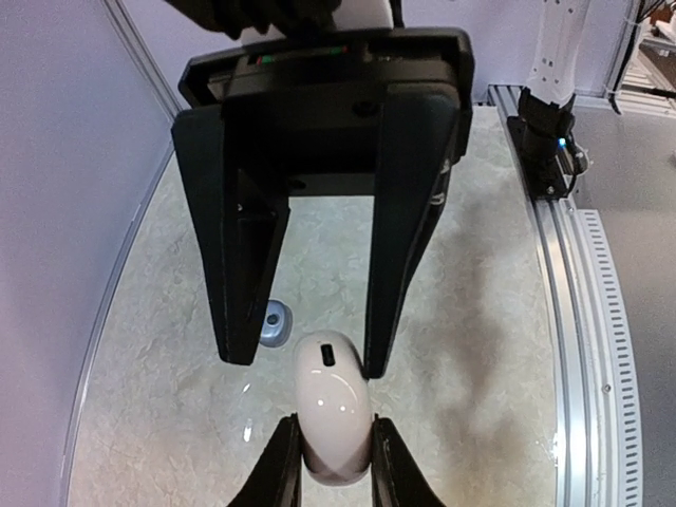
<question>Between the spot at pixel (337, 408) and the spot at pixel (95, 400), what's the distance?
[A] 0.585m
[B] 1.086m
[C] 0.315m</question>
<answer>[A] 0.585m</answer>
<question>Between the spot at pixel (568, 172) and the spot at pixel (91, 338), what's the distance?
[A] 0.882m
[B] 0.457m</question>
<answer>[A] 0.882m</answer>
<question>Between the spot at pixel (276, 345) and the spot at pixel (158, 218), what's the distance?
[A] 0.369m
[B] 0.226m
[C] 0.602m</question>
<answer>[A] 0.369m</answer>
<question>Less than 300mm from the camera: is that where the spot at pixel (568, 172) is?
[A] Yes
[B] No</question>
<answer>[B] No</answer>
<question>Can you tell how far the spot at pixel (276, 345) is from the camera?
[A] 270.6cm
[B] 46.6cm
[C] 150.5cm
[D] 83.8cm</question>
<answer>[B] 46.6cm</answer>
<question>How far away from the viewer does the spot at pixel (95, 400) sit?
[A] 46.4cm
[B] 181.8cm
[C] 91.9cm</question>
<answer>[A] 46.4cm</answer>
